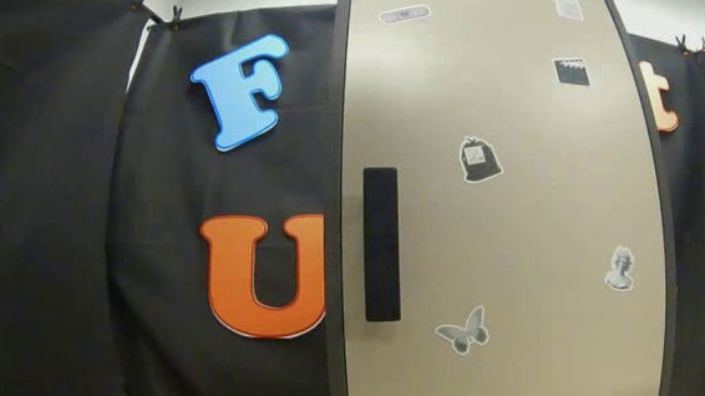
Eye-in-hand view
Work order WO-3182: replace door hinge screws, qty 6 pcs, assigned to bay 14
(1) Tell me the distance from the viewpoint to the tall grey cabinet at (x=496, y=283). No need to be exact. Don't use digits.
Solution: Three hundred fifty-one millimetres.
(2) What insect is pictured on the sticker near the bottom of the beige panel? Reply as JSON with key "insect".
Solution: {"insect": "butterfly"}
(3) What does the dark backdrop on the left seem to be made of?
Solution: Black fabric or flexible sheeting
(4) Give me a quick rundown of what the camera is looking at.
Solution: A beige-grey panel that looks like a cabinet door fills the centre and right, with a long black handle and several black-and-white stickers on it. Behind it hangs dark sheeting with big colourful cutout letters, including a blue F and an orange U. A bit of pale ceiling or wall shows along the top edge.
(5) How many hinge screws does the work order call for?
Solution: The work order calls for 6 pcs.
